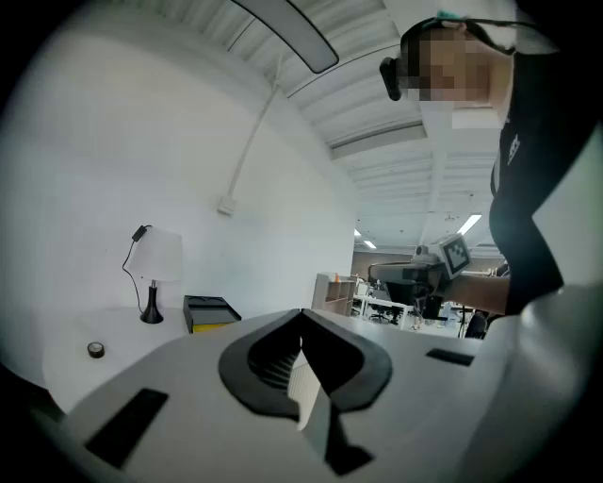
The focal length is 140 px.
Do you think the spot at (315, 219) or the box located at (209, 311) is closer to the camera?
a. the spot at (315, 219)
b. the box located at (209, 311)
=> b
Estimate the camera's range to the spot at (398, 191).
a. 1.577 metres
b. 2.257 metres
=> b
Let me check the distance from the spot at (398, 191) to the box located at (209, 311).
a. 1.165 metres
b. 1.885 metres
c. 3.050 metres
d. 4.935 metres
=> c
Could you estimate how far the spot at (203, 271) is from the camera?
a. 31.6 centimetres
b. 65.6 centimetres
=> b
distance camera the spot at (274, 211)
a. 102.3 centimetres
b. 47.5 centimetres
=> a
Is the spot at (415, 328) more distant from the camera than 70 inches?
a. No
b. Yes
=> b
